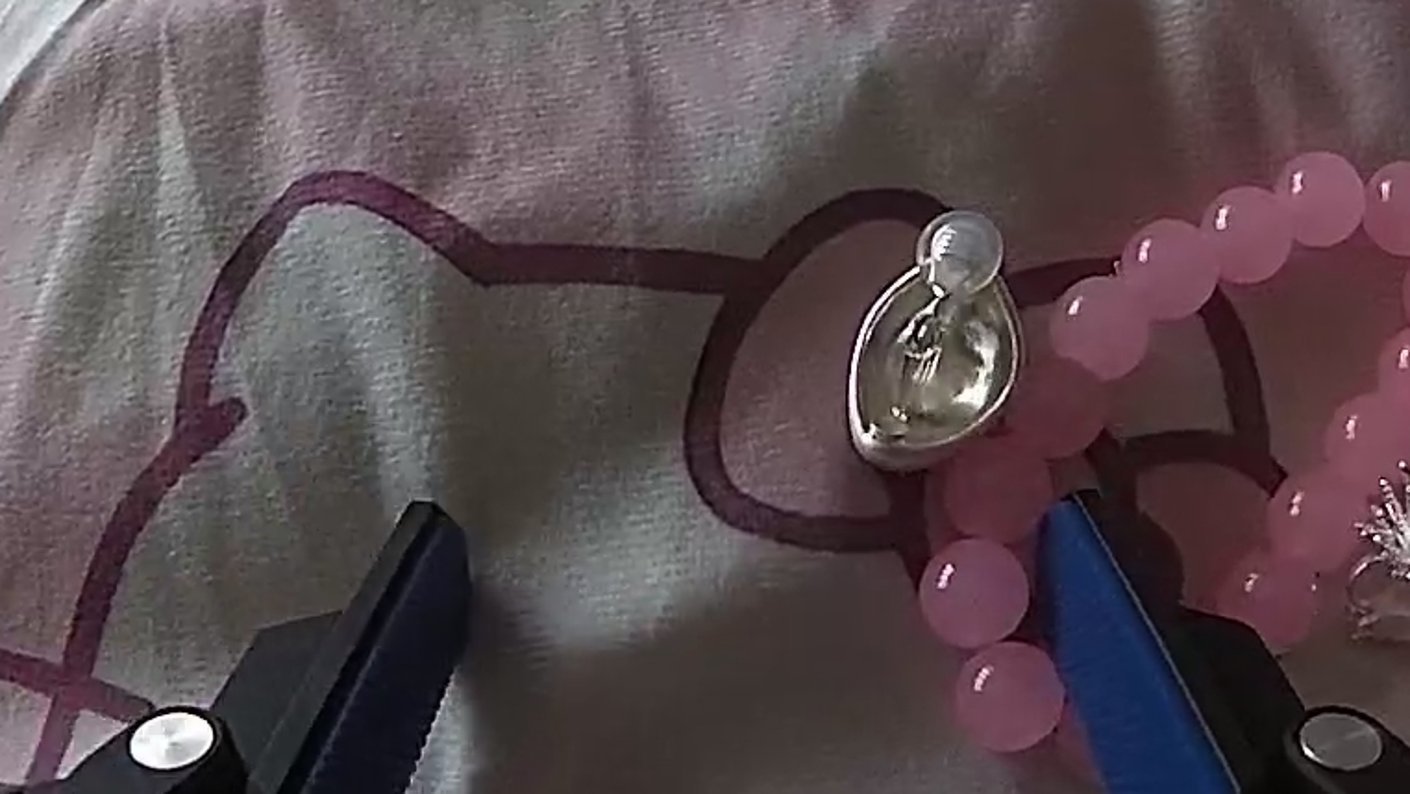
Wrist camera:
<question>With the gripper at the image centre, which of its sides is more likely to bump the silver pendant, right or left?
[A] right
[B] left</question>
<answer>[A]</answer>
<question>If something struck the silver pendant on its left as seen in the photo, would the silver pendant move toward the middle or the edge of the frame?
[A] the middle
[B] the edge</question>
<answer>[B]</answer>
